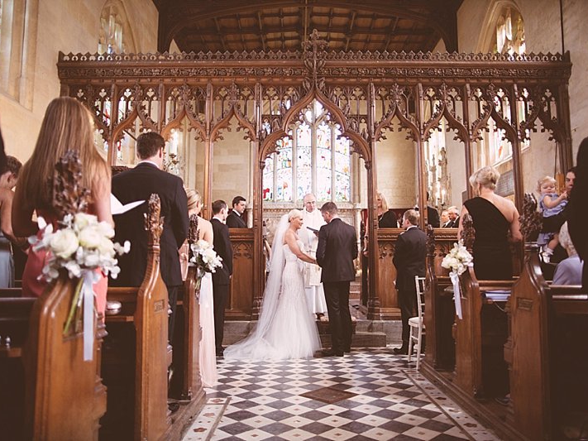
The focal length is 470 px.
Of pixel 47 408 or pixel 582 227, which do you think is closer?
pixel 47 408

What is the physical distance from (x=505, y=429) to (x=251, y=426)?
1.70m

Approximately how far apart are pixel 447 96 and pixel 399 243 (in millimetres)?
3301

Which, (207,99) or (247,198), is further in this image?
(247,198)

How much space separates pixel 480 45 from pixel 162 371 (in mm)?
11151

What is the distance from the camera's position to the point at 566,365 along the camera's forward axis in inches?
112

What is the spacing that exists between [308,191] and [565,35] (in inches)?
411

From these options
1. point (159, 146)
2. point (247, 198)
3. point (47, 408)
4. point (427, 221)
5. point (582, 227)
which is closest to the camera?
point (47, 408)

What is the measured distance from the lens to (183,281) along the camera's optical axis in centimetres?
375

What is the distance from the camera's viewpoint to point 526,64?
785 centimetres

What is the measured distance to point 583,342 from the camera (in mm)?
2848

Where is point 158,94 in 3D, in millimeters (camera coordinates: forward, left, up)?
(8101, 2307, 2141)

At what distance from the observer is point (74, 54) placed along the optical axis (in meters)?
8.20

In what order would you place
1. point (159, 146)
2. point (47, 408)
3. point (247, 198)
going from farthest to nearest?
point (247, 198)
point (159, 146)
point (47, 408)

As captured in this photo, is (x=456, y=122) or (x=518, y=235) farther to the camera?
(x=456, y=122)

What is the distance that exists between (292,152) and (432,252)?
1317cm

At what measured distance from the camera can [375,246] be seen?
7395 millimetres

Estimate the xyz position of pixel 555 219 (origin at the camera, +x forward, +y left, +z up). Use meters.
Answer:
(5.15, -2.89, 0.01)

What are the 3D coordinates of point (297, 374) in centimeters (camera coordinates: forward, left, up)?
(504, -4, -164)

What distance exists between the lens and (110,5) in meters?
9.98

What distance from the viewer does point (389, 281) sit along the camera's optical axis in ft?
24.1

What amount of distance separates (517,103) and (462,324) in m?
5.64

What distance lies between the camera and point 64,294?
188 cm
